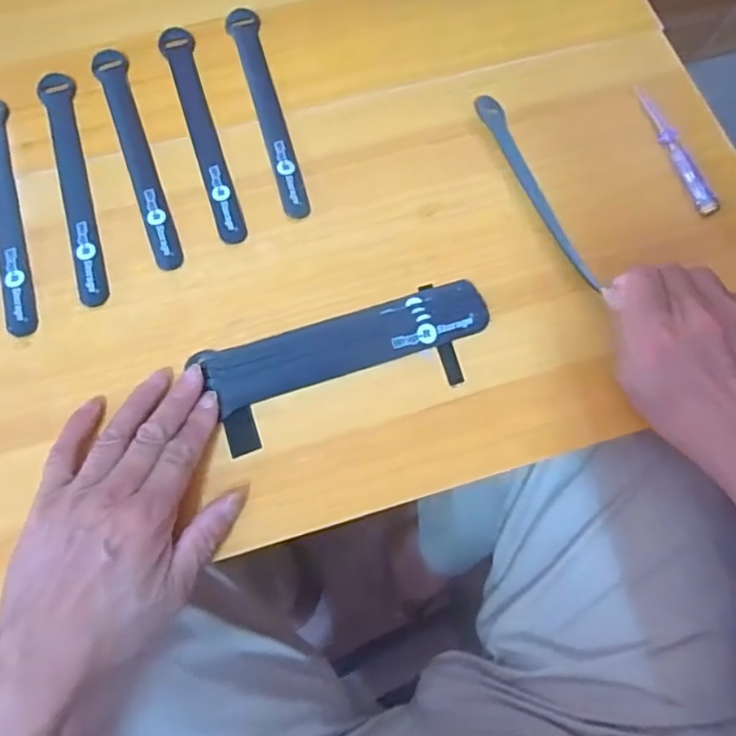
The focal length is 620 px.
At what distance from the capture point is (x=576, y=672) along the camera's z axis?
44.4 centimetres

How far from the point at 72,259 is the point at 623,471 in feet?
1.354

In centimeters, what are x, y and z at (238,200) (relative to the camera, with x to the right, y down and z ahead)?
(-9.6, -12.4, 44.1)

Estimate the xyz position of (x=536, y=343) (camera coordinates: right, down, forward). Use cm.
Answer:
(11.1, -1.8, 41.3)

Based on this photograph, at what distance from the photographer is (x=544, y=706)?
1.432ft

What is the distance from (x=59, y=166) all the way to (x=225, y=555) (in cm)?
30.7

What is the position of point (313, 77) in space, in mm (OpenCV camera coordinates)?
(-45, -239, 485)

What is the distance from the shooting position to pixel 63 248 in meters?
0.424

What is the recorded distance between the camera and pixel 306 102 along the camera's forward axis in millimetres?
475

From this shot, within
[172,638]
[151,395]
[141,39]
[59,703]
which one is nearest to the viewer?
[59,703]

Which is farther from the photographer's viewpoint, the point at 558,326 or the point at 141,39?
the point at 141,39

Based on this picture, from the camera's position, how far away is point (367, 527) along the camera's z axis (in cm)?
81.5

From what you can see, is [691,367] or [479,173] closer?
[691,367]

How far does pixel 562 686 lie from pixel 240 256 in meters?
0.364

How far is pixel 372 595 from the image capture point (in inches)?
31.92

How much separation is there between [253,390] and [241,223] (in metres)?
0.124

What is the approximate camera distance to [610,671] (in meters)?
0.436

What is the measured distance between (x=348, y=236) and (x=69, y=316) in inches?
7.90

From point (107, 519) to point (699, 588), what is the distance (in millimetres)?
380

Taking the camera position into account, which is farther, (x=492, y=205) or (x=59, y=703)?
(x=492, y=205)

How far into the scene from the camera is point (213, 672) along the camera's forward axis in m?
0.432

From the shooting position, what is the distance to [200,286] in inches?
16.74

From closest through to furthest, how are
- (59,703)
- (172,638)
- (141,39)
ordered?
1. (59,703)
2. (172,638)
3. (141,39)
